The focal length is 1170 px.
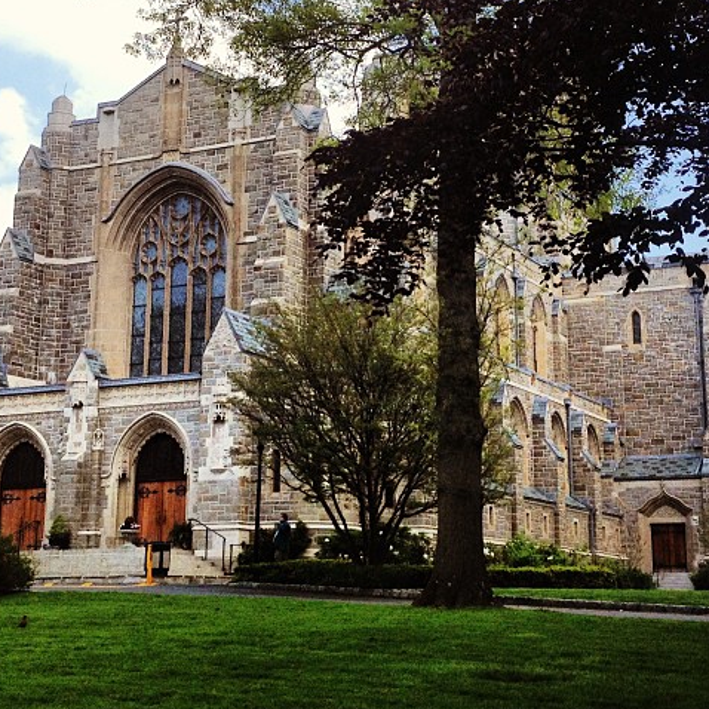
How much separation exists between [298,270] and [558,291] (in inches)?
945

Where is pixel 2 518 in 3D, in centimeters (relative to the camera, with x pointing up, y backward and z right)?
(-519, -3717, -1117)

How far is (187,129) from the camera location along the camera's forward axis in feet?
134

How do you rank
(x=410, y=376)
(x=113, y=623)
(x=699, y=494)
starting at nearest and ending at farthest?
(x=113, y=623), (x=410, y=376), (x=699, y=494)

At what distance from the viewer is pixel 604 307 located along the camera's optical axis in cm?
5624

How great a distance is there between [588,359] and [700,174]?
47.3 m

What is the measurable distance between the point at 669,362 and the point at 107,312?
88.3 feet

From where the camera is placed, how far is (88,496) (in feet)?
114

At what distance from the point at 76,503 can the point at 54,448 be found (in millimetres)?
2126

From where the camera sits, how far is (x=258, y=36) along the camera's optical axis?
18.9 m

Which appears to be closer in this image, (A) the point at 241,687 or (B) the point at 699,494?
(A) the point at 241,687

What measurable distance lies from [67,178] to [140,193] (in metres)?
3.05

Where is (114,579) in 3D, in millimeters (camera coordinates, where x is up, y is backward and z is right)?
(-5688, -29785, -6067)

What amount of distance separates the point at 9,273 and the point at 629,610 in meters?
27.9

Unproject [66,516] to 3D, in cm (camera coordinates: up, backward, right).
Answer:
(-479, -3463, -851)

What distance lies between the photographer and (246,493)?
3228 cm

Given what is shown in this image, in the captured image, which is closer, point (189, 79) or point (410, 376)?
point (410, 376)

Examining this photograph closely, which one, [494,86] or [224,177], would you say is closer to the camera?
[494,86]

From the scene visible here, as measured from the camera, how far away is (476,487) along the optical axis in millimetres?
16765

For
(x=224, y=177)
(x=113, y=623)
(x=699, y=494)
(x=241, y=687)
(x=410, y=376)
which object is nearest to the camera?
(x=241, y=687)

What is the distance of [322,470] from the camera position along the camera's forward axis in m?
25.7

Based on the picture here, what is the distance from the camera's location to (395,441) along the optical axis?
25.5 metres

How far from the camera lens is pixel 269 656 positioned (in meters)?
11.4
